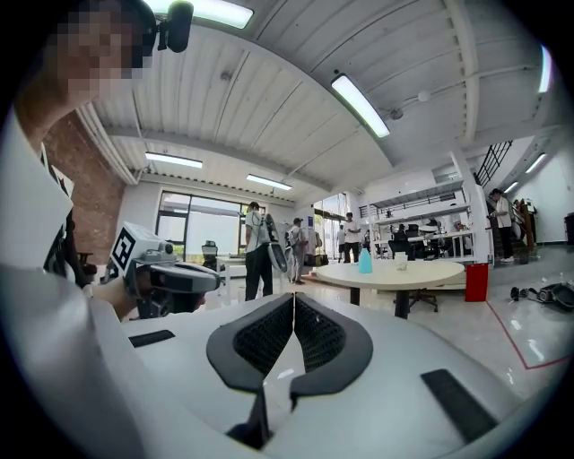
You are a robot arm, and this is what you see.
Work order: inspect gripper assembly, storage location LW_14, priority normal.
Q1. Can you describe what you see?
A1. I see a bright, open workspace with a white ceiling and long lights, several people standing in the background, a pale round-edged table with a light blue object on it, and a gripper with dark jaws in the foreground.

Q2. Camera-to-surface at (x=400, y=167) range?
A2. I'd say 2.51m.

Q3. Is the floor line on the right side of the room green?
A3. No, the line on the floor at the right is red.

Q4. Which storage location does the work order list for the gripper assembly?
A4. The work order lists storage location LW_14.

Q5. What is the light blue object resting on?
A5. The light blue object is on the pale table.

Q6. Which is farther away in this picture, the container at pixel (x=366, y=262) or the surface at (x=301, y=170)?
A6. The surface at (x=301, y=170) is further away.

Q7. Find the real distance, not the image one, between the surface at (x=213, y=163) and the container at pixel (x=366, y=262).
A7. Around 3.65m.

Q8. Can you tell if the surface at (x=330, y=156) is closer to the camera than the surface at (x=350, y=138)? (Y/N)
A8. N.

